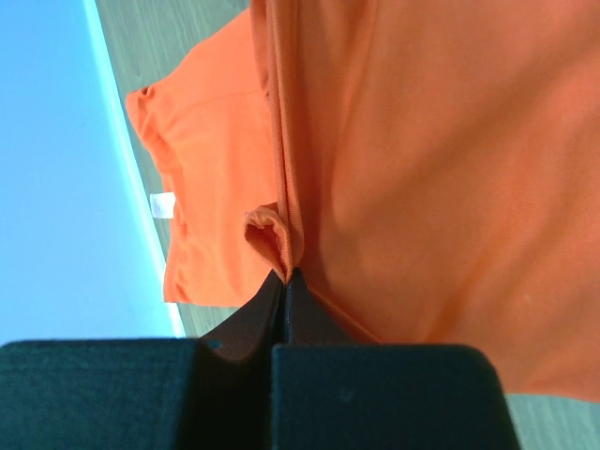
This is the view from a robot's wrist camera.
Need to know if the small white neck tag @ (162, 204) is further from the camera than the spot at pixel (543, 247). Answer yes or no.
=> yes
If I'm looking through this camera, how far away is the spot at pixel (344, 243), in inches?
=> 6.3 inches
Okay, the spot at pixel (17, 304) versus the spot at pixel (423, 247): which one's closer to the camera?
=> the spot at pixel (423, 247)
